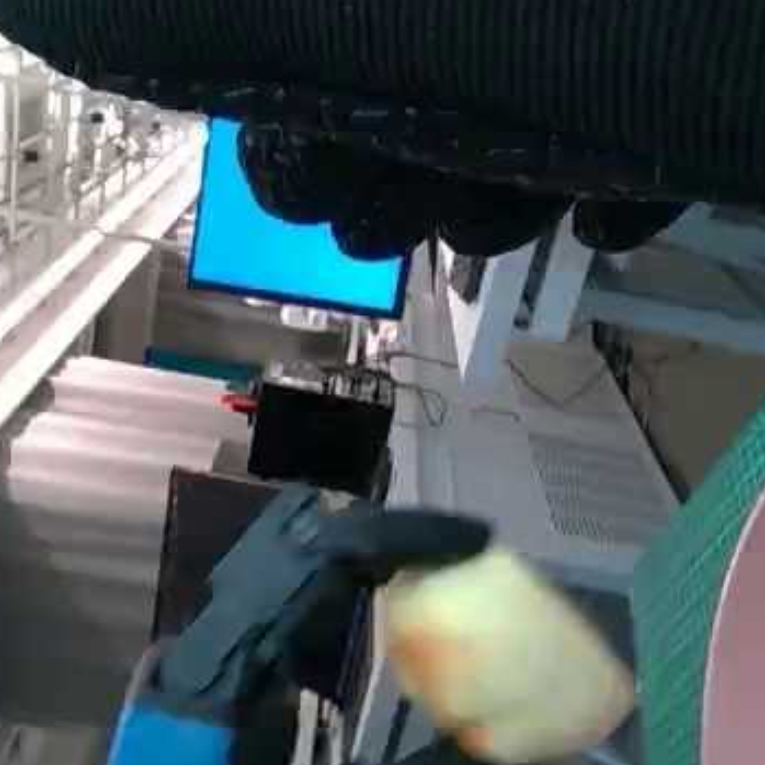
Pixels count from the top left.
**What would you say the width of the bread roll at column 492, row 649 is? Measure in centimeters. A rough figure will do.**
6 cm.

